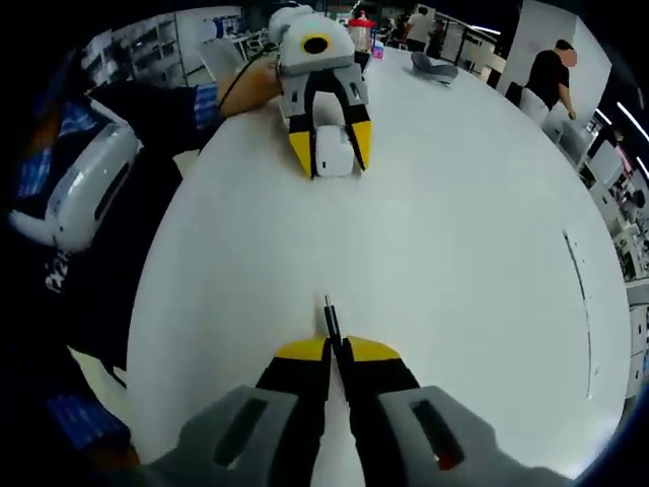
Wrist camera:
Please identify which of the spot at pixel (197,368) and the spot at pixel (381,168) is nearest the camera.
The spot at pixel (197,368).
Is the spot at pixel (464,92) nearer to the camera than the spot at pixel (253,228), or the other way round?
The spot at pixel (253,228).
What's the distance to the spot at pixel (402,325) from the camera position? Give it in mm.
139 millimeters.
